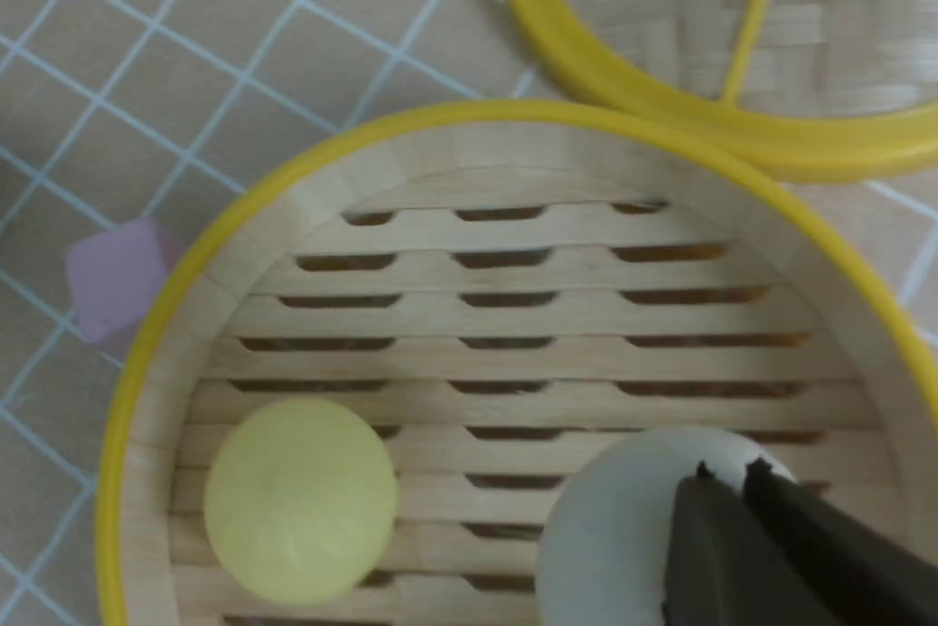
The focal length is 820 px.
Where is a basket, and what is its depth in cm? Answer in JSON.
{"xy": [514, 272], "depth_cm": 24.6}
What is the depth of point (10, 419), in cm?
29.8
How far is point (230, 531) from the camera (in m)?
0.21
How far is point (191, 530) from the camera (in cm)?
23.7
